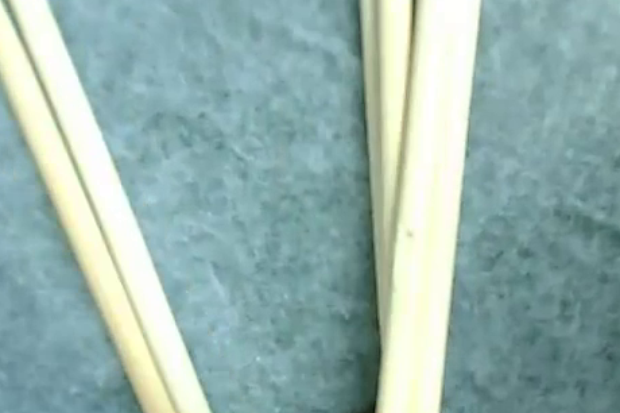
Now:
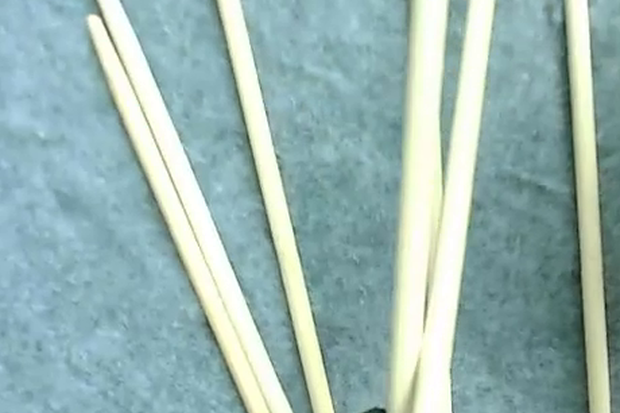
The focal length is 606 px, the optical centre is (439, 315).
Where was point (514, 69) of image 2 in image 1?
[596, 60]
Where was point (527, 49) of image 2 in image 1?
[619, 32]
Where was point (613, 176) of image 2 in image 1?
out of view
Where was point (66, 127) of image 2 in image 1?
out of view
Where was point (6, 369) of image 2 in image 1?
out of view
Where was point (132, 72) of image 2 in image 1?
[29, 16]
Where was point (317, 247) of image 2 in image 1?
[289, 294]
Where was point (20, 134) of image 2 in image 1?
out of view
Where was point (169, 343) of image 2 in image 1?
out of view
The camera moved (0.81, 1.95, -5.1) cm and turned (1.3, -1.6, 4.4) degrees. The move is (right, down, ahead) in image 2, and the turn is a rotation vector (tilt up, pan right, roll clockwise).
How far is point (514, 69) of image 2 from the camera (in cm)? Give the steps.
In image 1: (596, 60)
Lens distortion: small
Corrected for the turn = (596, 60) rotated by (-1.3, 1.6, -4.4) degrees = (593, 62)
Shift in x = 593 - 514 = 79 px
Pixels from centre = 593 - 439 = 154 px
Depth = (focal length * move right - pixels from centre * move ahead) / shift = (606 * 0.81 - 154 * (-5.1)) / 79 = (490.86 - (-785.4)) / 79 = 1276.26 / 79 = 16.2 cm
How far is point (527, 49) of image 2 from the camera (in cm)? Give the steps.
In image 1: (619, 32)
Lens distortion: small
Corrected for the turn = (619, 32) rotated by (-1.3, 1.6, -4.4) degrees = (614, 33)
Shift in x = 614 - 527 = 87 px
Pixels from centre = 614 - 439 = 175 px
Depth = (focal length * move right - pixels from centre * move ahead) / shift = (606 * 0.81 - 175 * (-5.1)) / 87 = (490.86 - (-892.5)) / 87 = 1383.36 / 87 = 15.9 cm
